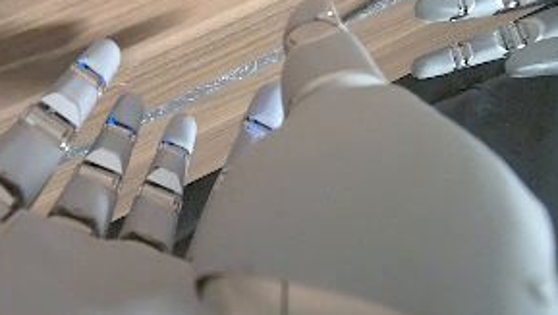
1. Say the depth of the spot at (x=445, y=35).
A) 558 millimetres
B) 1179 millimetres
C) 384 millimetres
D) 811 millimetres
A
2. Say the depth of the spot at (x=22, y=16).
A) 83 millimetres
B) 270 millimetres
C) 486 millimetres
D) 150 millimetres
D
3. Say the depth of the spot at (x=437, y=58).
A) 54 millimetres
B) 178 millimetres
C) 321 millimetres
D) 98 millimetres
C
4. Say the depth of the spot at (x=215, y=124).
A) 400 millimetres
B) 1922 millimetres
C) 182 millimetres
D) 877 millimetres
A
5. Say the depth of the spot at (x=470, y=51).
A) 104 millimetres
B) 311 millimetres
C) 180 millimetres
B
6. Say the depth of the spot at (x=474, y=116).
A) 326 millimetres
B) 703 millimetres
B
